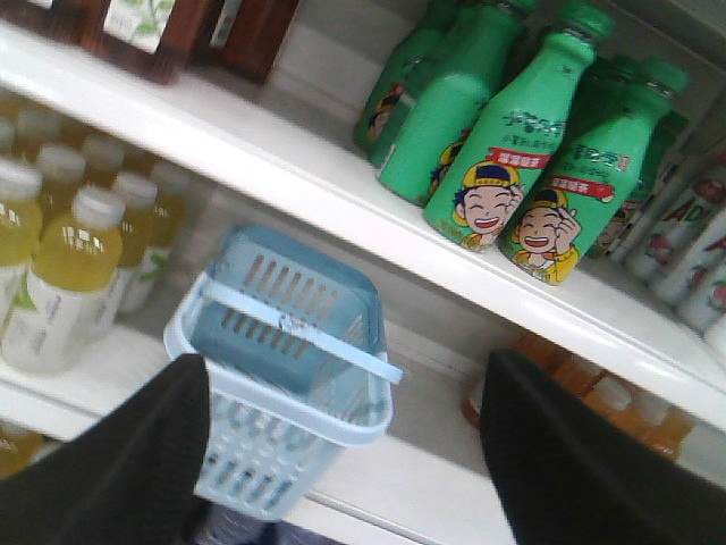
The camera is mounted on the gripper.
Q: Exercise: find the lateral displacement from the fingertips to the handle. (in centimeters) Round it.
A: 9 to the left
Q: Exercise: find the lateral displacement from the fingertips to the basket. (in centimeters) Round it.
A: 4 to the left
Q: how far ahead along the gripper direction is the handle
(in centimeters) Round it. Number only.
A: 28
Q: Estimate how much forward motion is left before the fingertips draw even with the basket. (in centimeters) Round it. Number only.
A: 27
